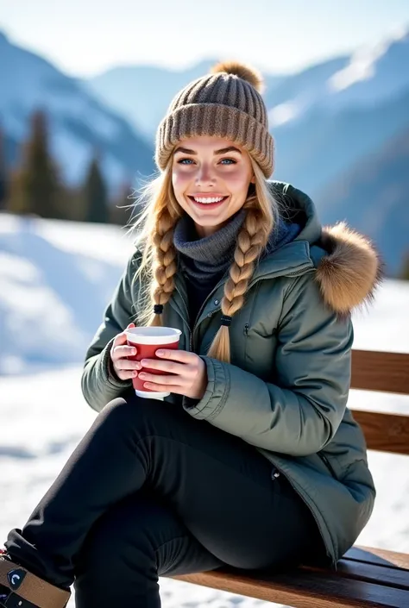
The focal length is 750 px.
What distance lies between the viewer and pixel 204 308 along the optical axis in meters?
2.54

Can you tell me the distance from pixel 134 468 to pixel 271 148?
1.25 m

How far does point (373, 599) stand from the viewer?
213 centimetres

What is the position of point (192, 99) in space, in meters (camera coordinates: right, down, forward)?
(-0.04, -0.70, 2.56)

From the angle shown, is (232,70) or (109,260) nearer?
(232,70)

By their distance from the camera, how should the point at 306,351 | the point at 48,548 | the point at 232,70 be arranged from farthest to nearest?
the point at 232,70
the point at 306,351
the point at 48,548

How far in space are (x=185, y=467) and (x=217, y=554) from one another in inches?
11.8

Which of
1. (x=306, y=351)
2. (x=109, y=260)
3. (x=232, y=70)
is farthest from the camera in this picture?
(x=109, y=260)

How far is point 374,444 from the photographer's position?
10.1ft

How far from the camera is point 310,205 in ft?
8.64

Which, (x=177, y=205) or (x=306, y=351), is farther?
(x=177, y=205)

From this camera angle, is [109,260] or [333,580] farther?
[109,260]

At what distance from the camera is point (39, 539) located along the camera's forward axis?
1.99m

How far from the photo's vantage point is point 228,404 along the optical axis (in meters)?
2.17

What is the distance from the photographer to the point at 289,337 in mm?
2404

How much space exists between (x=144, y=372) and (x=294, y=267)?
62 cm

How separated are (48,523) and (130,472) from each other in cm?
26

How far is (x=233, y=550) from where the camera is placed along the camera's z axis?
7.29 ft

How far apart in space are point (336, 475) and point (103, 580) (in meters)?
0.87

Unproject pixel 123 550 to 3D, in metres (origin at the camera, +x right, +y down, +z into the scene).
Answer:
(-0.22, 0.67, 2.02)

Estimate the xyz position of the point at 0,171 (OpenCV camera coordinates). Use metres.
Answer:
(-8.91, -5.80, 32.56)

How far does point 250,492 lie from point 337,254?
0.82 m

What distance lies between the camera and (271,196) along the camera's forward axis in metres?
2.61
